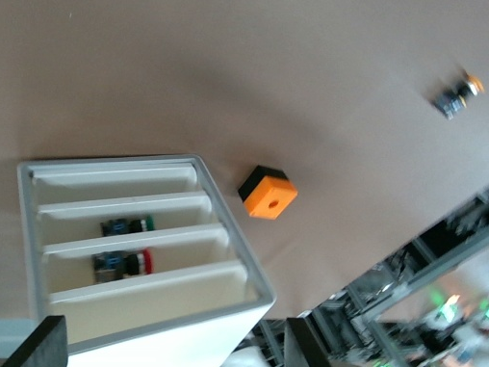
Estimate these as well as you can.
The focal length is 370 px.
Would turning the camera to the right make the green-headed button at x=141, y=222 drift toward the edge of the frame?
yes
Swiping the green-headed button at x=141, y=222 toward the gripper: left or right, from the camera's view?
right
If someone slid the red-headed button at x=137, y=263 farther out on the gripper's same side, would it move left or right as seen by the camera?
left
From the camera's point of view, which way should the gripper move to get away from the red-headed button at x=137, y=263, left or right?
right
